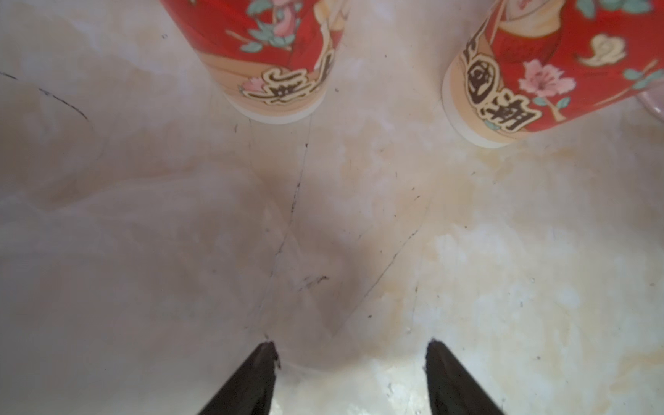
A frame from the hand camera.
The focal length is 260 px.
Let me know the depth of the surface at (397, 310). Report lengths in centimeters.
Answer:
Roughly 13.3 centimeters
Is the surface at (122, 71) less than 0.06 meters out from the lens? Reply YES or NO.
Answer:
NO
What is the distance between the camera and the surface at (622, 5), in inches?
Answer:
Roughly 2.6 inches
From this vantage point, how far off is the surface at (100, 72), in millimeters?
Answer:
Roughly 131 millimeters
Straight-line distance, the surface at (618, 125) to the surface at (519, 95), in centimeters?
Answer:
Roughly 13.1 centimeters
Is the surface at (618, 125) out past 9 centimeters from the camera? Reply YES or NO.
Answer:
YES
